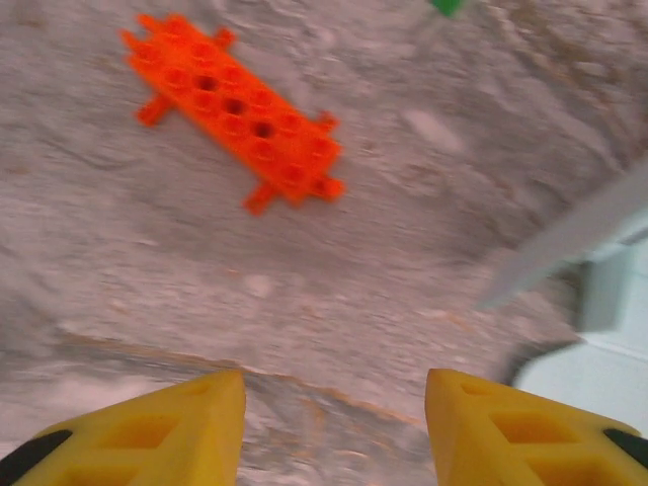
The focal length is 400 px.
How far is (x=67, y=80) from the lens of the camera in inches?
7.26

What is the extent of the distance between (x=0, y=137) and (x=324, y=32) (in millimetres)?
159

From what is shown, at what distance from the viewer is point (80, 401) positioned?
0.168m

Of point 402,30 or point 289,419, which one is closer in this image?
point 289,419

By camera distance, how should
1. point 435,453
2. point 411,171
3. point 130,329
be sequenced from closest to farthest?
point 435,453
point 130,329
point 411,171

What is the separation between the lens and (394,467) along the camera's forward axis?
176 mm

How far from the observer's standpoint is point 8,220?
17.4 cm

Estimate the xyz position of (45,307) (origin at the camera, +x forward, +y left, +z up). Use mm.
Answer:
(171, 124, -28)

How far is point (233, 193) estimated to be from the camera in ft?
0.607

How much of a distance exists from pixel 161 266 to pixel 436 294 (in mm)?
127

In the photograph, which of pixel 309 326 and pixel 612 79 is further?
pixel 612 79

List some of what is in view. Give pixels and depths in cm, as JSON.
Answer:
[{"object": "paper box", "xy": [602, 354], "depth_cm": 19.0}, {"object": "orange studded plate", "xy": [235, 110], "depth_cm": 17.7}]

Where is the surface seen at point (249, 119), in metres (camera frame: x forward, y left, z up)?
(0.171, 0.034, 0.053)

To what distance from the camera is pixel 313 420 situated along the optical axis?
176 millimetres

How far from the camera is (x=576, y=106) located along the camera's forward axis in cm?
20.8

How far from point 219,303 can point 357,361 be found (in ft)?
0.223

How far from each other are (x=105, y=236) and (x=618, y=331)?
0.247 meters

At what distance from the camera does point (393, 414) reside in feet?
0.588
